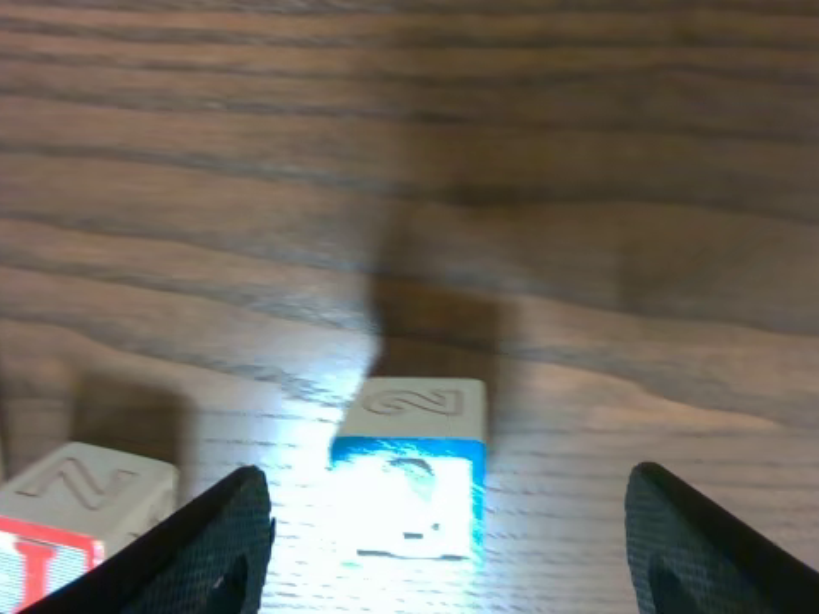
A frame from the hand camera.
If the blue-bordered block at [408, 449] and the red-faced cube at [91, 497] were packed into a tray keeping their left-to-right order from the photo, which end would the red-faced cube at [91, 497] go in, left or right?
left
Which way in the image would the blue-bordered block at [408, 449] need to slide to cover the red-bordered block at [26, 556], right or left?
left
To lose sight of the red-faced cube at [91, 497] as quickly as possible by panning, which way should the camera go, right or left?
right
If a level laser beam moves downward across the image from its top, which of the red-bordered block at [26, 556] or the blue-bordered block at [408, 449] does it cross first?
the blue-bordered block
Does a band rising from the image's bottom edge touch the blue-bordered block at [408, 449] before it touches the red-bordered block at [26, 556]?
no
